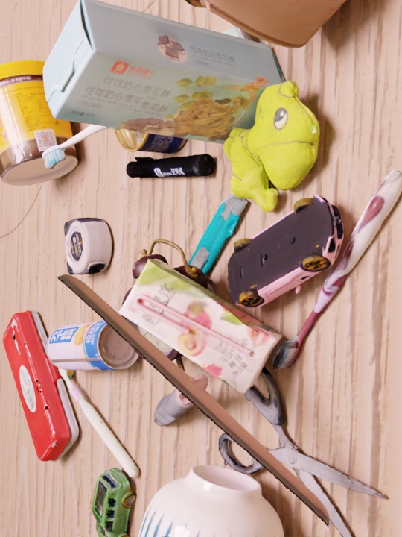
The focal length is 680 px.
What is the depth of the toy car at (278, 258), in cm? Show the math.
Edges: (229, 293), (342, 218)
True size: about 10.3 cm
Apparent size = sqrt((342 - 229)^2 + (293 - 218)^2) = 136 px
Depth = focal length * true size / apparent size = 680 * 10.3 / 136 = 51.5 cm
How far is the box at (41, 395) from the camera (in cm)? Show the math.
Edges: (19, 311), (62, 455)
True size: about 19.9 cm
Apparent size = sqrt((62 - 19)^2 + (455 - 311)^2) = 150 px
Depth = focal length * true size / apparent size = 680 * 19.9 / 150 = 90.2 cm
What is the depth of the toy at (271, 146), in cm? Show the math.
Edges: (305, 104), (235, 195)
True size: about 8.9 cm
Apparent size = sqrt((305 - 235)^2 + (195 - 104)^2) = 115 px
Depth = focal length * true size / apparent size = 680 * 8.9 / 115 = 52.6 cm
